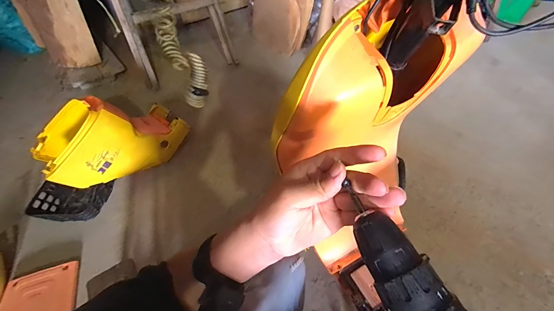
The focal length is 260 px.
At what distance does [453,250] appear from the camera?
100.3 centimetres

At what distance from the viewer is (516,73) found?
1.810m

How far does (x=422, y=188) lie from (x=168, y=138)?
3.983 ft

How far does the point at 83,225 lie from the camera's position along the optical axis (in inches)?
42.65

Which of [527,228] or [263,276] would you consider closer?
[263,276]

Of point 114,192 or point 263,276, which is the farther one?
point 114,192

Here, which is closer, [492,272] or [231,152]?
[492,272]

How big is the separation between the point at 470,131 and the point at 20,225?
2.146 meters

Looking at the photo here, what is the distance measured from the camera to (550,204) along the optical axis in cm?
112.1

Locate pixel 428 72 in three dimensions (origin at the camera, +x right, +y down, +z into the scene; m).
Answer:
(0.188, -0.103, 0.314)

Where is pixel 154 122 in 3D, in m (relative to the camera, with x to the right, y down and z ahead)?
(-0.564, -0.153, 1.190)

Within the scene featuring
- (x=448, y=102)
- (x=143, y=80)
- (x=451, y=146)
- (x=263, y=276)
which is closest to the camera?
(x=263, y=276)

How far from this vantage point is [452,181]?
3.851 ft

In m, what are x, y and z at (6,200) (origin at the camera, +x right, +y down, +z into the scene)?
(-1.314, 0.217, 1.262)

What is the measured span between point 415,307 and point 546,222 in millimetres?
1387

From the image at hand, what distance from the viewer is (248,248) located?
0.276 metres

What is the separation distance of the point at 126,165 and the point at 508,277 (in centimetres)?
156.3

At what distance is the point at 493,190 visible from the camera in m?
1.146

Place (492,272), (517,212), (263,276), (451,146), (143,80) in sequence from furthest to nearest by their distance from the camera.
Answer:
(143,80) → (451,146) → (517,212) → (492,272) → (263,276)

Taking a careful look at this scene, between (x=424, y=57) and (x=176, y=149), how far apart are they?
1237 mm

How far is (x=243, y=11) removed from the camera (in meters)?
2.429

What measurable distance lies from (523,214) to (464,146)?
0.385 meters

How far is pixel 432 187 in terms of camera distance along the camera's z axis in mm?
1156
